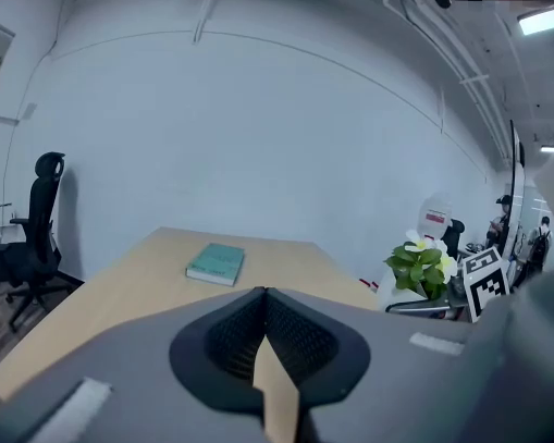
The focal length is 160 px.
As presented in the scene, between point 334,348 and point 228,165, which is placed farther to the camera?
point 228,165

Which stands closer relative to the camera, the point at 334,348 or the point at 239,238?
the point at 334,348

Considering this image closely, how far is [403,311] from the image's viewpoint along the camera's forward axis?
0.21 m

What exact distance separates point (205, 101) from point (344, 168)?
0.99 metres

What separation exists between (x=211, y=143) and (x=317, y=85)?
795mm

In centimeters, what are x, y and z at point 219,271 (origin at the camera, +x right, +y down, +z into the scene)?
(-18.5, 16.5, 50.4)

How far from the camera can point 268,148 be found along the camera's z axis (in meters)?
0.92

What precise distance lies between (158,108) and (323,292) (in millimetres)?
1272

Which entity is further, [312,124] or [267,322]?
[312,124]

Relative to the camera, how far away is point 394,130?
1104 mm

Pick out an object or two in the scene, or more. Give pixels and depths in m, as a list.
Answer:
- book (217, 260): 0.568 m

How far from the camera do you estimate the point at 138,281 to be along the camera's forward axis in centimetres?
38.4

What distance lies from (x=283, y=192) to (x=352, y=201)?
20.62 inches

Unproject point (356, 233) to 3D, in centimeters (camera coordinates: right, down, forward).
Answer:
(61.3, 9.6, 122.0)

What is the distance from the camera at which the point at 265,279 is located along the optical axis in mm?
579

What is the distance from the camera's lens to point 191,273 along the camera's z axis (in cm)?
47.9

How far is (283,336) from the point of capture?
0.08 m

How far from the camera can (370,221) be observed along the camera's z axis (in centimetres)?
123.0
